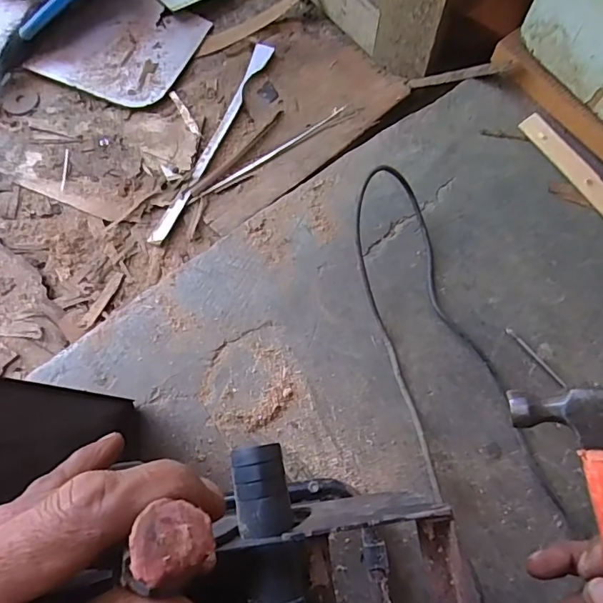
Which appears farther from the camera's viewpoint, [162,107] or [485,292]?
[162,107]

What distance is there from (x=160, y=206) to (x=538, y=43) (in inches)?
20.75

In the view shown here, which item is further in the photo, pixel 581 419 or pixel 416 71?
pixel 416 71

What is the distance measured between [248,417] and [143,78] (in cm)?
57.3

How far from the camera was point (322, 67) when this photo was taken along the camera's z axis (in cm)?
76.2

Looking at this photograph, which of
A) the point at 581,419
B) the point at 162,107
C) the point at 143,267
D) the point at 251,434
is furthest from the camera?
the point at 162,107

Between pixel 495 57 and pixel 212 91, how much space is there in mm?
412

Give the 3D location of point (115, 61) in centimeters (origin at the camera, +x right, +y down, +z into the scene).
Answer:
(-29.7, -38.2, 76.7)

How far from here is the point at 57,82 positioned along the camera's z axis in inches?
30.63

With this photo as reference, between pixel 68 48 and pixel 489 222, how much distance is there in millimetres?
704

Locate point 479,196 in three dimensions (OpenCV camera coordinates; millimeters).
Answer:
(208, -123, 560)

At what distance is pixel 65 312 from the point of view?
661 millimetres

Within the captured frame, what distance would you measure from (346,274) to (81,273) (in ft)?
1.283

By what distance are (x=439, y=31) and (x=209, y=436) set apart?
0.576 meters

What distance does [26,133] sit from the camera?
0.760 meters

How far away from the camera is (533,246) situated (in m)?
0.547

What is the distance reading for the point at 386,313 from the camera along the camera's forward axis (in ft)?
1.738

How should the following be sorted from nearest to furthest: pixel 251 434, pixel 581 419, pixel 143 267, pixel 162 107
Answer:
pixel 581 419, pixel 251 434, pixel 143 267, pixel 162 107

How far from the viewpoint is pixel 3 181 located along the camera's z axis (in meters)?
0.733

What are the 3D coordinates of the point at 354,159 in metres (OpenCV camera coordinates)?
(0.064, -0.172, 0.584)

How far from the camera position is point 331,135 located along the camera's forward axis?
2.323 ft

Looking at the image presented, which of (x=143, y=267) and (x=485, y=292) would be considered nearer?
(x=485, y=292)

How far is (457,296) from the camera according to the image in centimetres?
53.3
